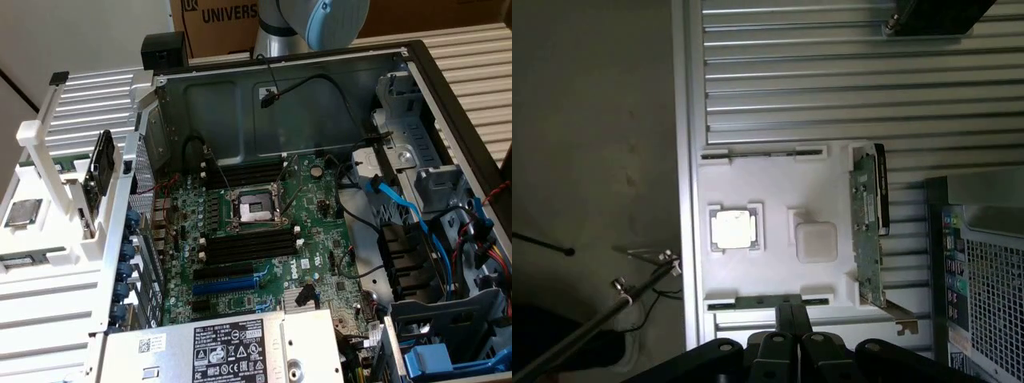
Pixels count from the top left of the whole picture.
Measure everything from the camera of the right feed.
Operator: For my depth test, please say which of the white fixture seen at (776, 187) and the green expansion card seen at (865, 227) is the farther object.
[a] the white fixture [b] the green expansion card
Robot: a
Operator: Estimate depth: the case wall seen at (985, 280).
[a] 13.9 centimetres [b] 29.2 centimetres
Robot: b
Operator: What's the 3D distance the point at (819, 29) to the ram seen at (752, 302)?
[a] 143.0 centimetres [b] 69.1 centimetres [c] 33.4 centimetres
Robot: c
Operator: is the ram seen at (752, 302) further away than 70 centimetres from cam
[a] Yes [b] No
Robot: b
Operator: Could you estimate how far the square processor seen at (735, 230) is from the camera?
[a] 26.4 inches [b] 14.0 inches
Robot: b
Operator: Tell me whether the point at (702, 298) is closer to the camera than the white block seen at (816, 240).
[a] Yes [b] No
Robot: b
